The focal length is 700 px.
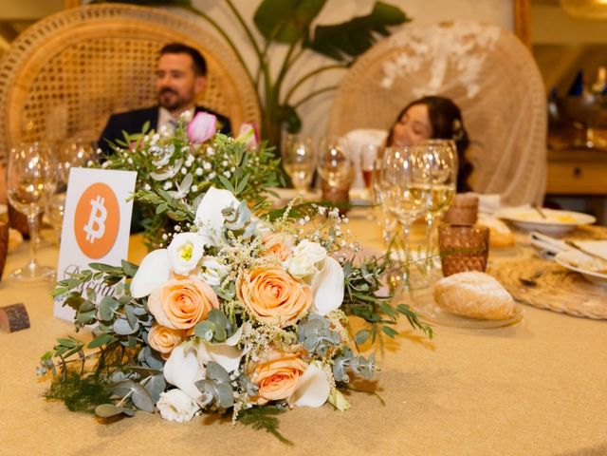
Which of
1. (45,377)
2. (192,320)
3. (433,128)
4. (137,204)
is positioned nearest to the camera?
(192,320)

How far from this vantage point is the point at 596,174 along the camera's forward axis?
383 cm

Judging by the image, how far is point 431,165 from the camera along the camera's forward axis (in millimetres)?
1260

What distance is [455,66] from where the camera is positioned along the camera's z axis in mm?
3309

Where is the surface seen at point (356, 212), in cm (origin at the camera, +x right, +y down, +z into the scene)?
(15, -4, 202)

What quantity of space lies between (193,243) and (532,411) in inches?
14.9

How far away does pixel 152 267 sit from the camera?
2.27 feet

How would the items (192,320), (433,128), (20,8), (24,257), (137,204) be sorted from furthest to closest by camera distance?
(20,8) → (433,128) → (24,257) → (137,204) → (192,320)

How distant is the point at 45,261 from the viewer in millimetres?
1394

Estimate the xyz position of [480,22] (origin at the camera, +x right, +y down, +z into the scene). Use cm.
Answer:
(82, -95, 325)

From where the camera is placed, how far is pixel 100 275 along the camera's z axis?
2.35 feet

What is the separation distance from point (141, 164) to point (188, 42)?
2267mm

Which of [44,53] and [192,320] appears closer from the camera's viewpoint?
[192,320]

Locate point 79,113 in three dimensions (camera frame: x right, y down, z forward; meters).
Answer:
(-1.00, -0.51, 3.14)

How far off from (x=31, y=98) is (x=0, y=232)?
6.01 feet

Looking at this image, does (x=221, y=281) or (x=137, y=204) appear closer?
(x=221, y=281)

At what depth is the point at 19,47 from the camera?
2758 millimetres

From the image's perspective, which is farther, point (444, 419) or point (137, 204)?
point (137, 204)

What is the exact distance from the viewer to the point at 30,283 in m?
1.24

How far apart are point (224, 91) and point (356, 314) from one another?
8.46 feet

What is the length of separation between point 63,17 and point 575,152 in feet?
8.77

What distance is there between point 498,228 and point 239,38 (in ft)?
7.94

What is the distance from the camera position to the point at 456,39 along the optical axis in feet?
10.8
